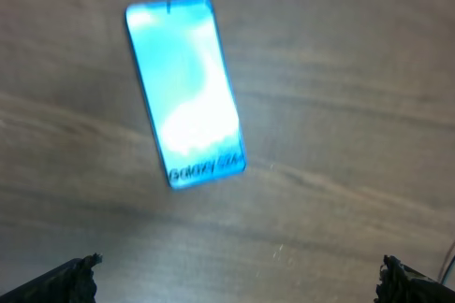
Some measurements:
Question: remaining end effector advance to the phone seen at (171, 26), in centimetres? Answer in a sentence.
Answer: The along-axis distance from the fingertips to the phone seen at (171, 26) works out to 21.2 cm.

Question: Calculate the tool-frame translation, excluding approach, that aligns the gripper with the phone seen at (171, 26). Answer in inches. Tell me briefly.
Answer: Shift 2.3 in to the left and 2.7 in up.

